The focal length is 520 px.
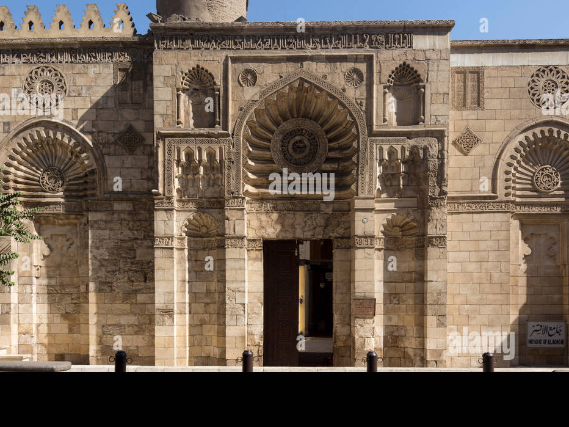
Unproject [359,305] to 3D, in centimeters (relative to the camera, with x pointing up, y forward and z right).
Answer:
(-199, 1127, 162)

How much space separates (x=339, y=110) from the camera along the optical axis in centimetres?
1167

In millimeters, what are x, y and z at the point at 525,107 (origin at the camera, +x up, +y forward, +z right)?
(2457, 11924, 5572)

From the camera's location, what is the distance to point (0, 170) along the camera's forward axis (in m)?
12.2

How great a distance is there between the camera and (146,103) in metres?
12.4

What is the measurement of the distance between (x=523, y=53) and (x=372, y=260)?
601 centimetres

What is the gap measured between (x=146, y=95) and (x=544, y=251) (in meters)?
10.0

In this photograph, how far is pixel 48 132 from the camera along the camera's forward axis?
1247cm

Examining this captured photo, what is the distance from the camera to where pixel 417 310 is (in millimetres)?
11340

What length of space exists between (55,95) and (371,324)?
899cm

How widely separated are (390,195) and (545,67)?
474 cm

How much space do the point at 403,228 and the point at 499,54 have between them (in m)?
4.66

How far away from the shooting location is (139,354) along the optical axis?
39.6 feet

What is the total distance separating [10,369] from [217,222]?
484 cm

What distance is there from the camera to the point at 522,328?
1190 cm

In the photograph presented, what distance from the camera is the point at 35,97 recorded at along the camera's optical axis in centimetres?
1250

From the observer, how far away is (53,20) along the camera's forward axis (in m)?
12.6

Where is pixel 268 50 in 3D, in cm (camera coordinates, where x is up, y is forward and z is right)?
(367, 1181, -35)
